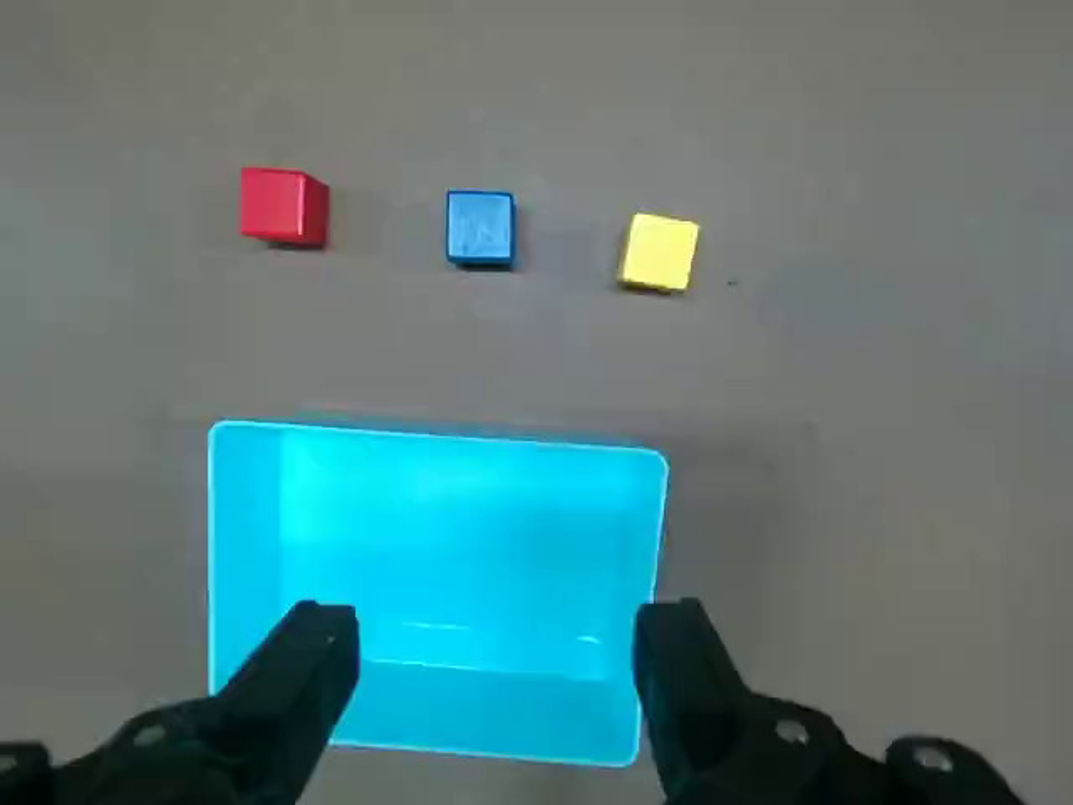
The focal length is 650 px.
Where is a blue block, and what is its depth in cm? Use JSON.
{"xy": [478, 213], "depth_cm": 47.5}
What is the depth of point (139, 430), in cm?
55.1
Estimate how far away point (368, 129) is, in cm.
51.1
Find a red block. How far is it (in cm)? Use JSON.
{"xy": [285, 202], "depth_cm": 47.8}
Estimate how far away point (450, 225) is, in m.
0.476
